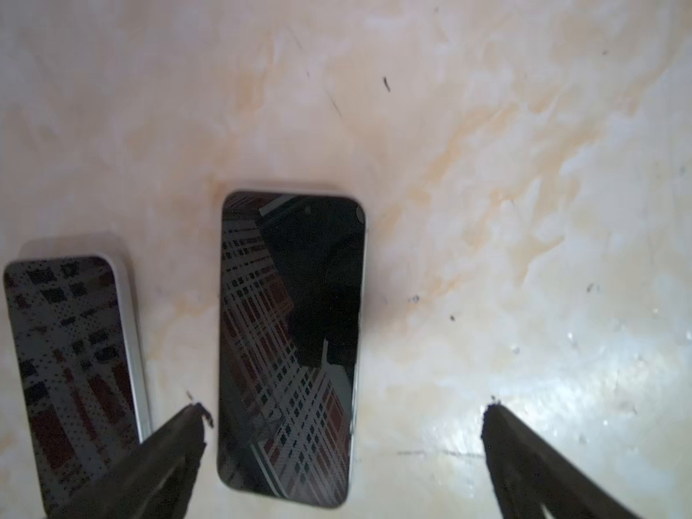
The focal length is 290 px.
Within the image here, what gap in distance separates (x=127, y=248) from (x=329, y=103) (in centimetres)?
12.9

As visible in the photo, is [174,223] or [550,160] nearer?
[550,160]

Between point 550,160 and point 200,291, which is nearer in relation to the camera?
point 550,160

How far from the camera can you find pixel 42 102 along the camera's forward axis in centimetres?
15.6

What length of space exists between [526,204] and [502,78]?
0.053 m

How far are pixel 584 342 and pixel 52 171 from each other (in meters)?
0.283

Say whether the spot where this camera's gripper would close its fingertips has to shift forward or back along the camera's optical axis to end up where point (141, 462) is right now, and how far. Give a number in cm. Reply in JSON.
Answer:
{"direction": "back", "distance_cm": 2.6}

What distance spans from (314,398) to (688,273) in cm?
17.4

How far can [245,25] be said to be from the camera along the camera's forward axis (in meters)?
0.140

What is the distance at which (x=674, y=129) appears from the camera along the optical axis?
0.404 feet

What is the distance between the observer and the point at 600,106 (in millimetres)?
126

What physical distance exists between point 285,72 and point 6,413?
248 millimetres

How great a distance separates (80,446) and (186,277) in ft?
0.355

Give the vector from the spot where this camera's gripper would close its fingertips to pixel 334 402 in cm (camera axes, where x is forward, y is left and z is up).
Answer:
(4.7, 0.4, -1.5)

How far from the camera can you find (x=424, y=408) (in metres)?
0.145

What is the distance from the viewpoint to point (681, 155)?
0.406 feet

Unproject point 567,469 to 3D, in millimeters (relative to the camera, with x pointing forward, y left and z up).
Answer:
(69, -51, -46)

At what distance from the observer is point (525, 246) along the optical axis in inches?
5.27

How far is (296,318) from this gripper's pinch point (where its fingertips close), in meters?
0.056

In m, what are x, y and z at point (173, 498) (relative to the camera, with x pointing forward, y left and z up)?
(0.081, 0.048, -0.062)

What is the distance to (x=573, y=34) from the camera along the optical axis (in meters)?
0.125

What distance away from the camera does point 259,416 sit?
0.482 ft

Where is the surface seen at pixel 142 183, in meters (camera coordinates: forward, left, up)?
(0.153, 0.108, 0.038)

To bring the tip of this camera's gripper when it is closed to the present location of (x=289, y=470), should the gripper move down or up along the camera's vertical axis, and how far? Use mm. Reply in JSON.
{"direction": "down", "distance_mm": 50}
